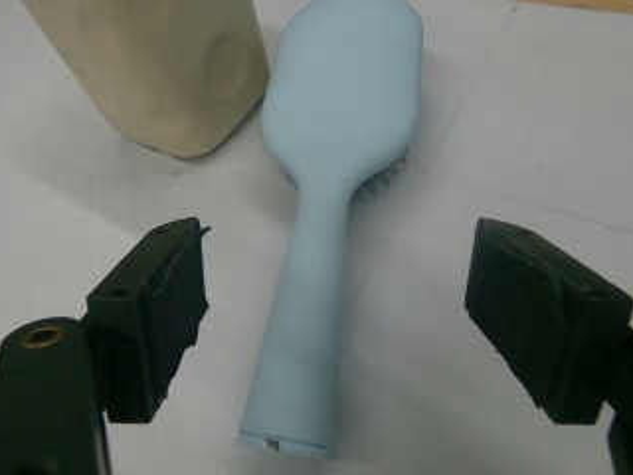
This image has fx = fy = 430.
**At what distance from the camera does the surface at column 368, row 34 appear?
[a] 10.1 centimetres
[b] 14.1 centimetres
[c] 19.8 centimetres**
[c] 19.8 centimetres

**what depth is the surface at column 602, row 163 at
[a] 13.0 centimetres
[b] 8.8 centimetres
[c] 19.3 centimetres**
[c] 19.3 centimetres

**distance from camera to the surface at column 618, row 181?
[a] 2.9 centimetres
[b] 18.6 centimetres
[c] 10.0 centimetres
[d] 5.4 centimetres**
[b] 18.6 centimetres

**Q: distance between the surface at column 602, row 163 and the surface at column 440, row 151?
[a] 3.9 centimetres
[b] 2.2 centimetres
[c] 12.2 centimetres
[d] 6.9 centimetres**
[d] 6.9 centimetres

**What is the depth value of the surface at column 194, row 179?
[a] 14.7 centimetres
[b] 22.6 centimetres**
[b] 22.6 centimetres

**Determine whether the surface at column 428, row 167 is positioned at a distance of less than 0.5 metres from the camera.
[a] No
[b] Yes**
[b] Yes

